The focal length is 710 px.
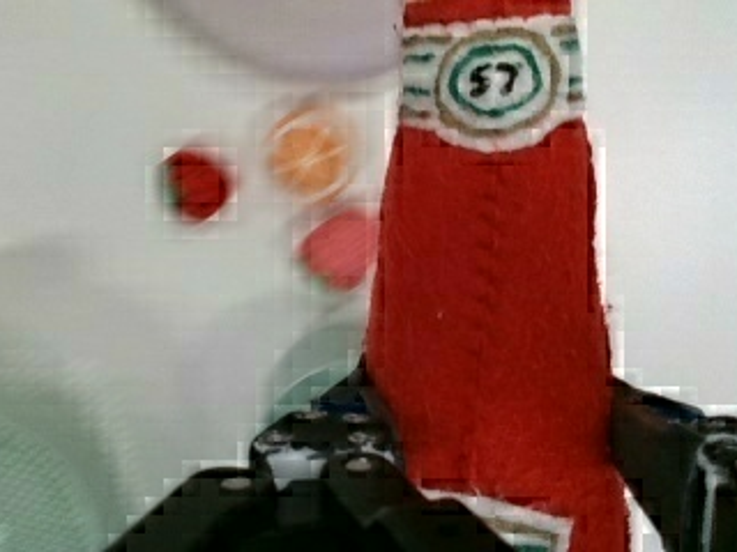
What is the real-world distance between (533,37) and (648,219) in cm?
33.7

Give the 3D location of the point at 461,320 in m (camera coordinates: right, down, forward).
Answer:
(0.018, 0.009, 0.135)

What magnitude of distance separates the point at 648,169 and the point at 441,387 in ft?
1.194

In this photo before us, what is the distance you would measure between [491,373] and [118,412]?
13.64 inches

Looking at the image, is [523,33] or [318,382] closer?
[523,33]

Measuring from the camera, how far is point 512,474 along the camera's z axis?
0.136 m

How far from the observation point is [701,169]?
44.7 cm

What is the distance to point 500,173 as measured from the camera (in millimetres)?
135

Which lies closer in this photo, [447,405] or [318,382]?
[447,405]

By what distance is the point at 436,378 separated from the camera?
136 millimetres

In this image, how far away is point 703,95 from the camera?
1.502ft

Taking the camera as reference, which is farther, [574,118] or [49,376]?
[49,376]

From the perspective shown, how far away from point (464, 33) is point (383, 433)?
0.076 m

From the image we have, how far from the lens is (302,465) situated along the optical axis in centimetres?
10.9

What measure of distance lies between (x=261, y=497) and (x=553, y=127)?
3.40 inches

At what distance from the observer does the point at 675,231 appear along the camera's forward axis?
438mm

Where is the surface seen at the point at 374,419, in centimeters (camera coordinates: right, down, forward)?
(0.1, 2.6, 12.6)

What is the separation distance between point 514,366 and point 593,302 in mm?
21

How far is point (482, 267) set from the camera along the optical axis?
0.135 m

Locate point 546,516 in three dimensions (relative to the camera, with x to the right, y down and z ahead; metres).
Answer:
(0.034, 0.046, 0.137)

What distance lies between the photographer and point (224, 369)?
431mm
